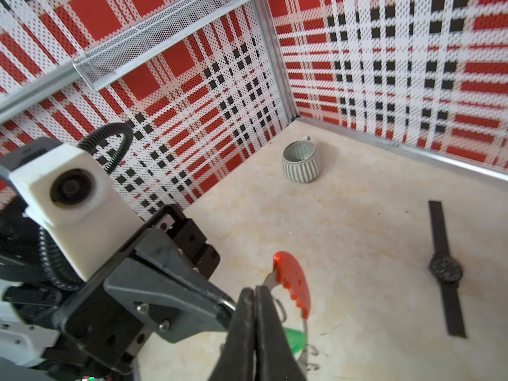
**Question:** Measure the gap from the fingertips to the watch.
**Answer:** Distance is 39.8 cm.

